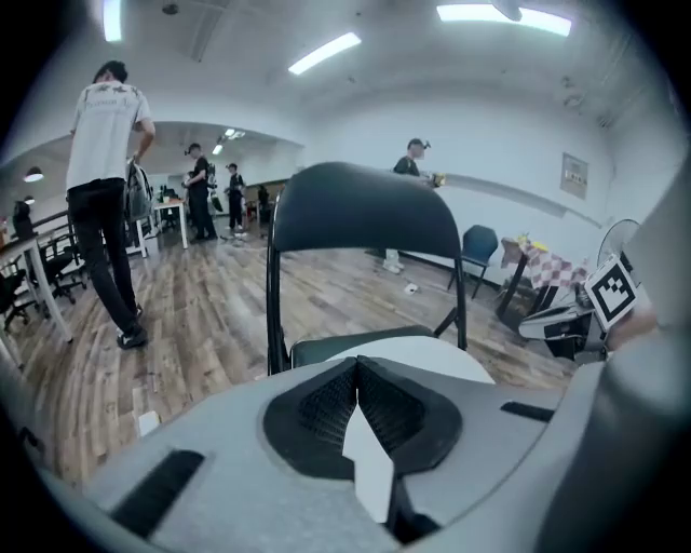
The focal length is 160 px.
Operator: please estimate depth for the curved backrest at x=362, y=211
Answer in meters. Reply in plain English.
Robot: 0.29 metres.
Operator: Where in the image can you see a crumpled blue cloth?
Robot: I don't see a crumpled blue cloth.
